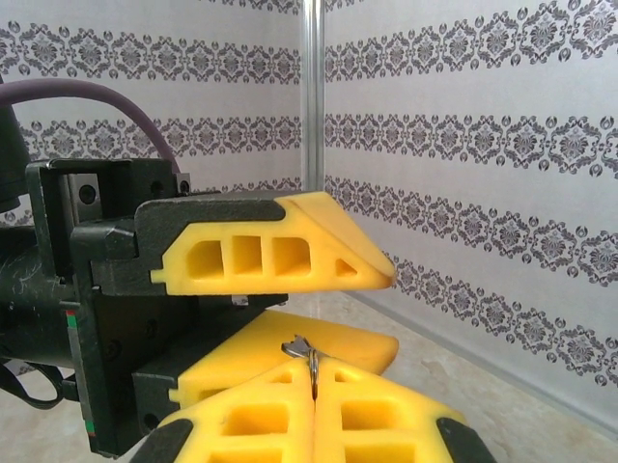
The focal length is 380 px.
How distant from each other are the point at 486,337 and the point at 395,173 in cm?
32.7

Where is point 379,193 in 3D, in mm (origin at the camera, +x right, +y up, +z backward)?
(141, 84, -758)

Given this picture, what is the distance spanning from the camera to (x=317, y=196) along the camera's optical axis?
113 millimetres

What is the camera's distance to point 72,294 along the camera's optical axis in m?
0.118

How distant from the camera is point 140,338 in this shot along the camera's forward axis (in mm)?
121

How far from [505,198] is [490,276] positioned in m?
0.127

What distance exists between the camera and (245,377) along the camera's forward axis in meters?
0.106

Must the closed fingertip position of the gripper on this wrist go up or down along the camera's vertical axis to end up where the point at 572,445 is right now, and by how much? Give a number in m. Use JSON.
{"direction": "down", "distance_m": 0.214}

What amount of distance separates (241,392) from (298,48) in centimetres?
84.6

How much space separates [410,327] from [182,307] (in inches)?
25.27

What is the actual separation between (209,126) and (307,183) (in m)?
0.262

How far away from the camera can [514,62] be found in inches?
20.50

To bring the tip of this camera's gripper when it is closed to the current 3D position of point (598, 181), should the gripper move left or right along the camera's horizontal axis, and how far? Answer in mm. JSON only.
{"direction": "right", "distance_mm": 355}

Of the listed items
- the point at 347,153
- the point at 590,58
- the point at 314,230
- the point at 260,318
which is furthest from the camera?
the point at 347,153

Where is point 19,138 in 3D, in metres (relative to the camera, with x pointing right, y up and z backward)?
(-0.122, 0.041, -0.158)

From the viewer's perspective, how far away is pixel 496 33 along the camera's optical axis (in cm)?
53.3

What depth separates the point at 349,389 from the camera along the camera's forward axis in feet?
0.244

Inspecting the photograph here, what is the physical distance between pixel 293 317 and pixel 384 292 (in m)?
0.674

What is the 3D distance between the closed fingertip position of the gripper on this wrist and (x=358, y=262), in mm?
32

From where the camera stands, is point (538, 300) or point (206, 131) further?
point (206, 131)

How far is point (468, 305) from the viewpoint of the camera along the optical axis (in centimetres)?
63.7

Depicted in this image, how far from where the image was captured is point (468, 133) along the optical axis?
23.21 inches

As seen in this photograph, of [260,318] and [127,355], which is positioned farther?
[260,318]

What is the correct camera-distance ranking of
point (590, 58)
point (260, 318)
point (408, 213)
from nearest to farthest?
point (260, 318) < point (590, 58) < point (408, 213)

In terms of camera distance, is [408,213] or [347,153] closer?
[408,213]

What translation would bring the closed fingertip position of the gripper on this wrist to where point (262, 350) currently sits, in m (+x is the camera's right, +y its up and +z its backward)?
(-0.015, -0.001, -0.025)

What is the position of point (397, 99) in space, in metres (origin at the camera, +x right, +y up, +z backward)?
(0.160, 0.247, -0.688)
